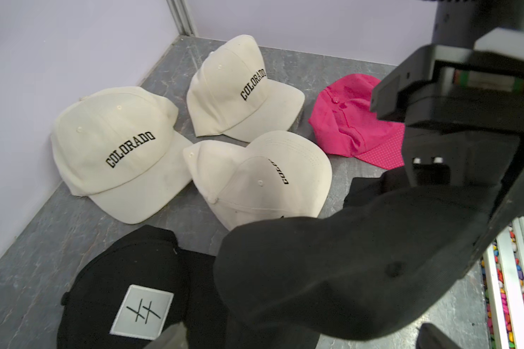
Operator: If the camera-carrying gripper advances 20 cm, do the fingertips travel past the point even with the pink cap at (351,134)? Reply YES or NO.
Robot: NO
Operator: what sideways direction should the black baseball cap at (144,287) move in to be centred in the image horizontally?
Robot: right
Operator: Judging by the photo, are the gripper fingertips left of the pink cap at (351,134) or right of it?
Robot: left
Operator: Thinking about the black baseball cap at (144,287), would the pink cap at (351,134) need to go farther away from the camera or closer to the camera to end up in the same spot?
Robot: closer
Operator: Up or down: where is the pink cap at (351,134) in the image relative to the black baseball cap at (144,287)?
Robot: up
